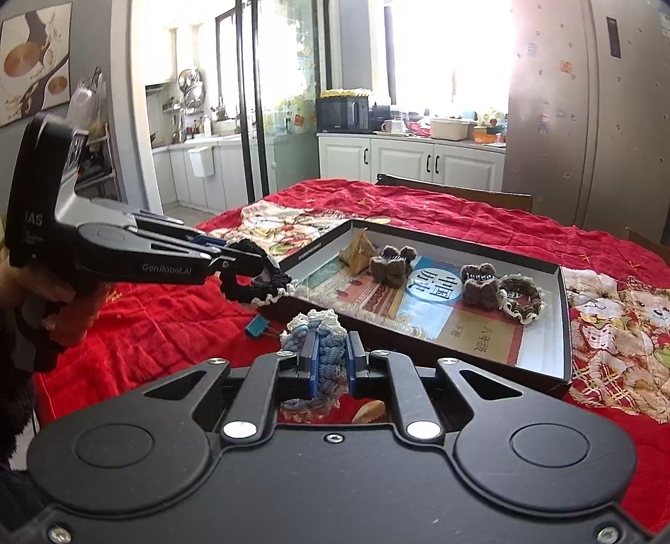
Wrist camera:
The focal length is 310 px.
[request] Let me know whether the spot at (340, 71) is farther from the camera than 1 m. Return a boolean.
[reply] true
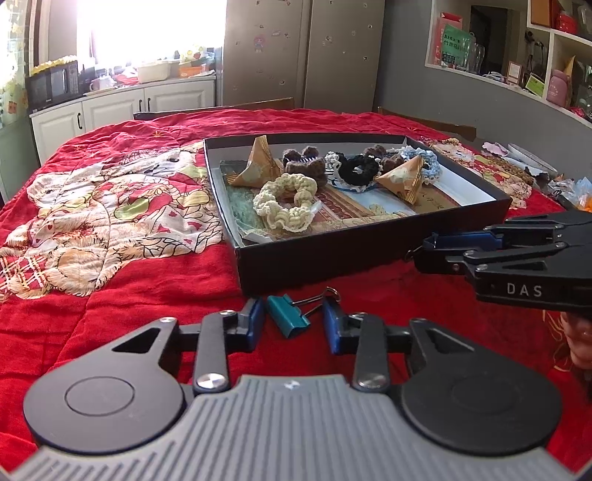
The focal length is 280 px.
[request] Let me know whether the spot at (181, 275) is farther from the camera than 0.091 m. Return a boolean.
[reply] true
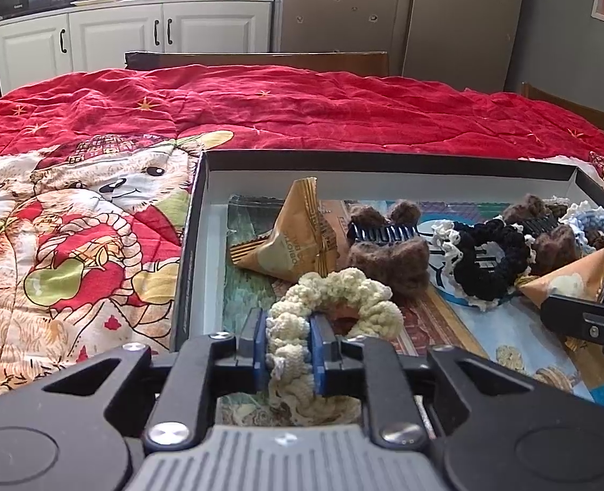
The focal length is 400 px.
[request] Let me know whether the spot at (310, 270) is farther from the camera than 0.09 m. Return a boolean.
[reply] true
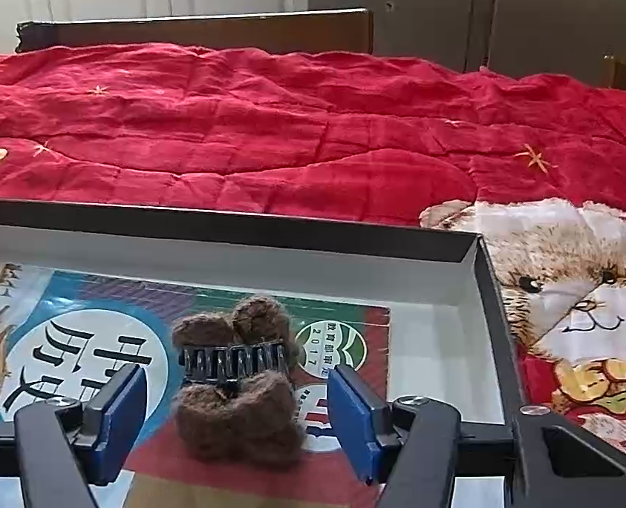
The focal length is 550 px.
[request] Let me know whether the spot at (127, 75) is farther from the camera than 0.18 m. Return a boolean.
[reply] true
